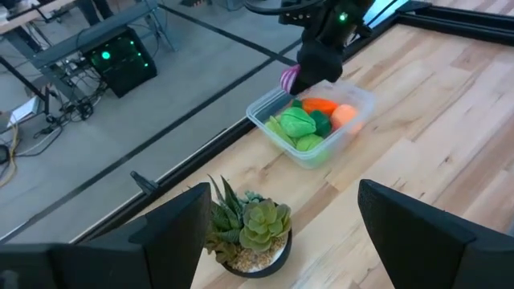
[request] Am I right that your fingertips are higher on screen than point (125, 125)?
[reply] no
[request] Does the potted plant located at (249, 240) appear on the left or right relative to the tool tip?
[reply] left
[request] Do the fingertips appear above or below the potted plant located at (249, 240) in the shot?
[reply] above
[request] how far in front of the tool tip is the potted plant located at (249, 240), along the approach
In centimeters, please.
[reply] about 15.6 cm
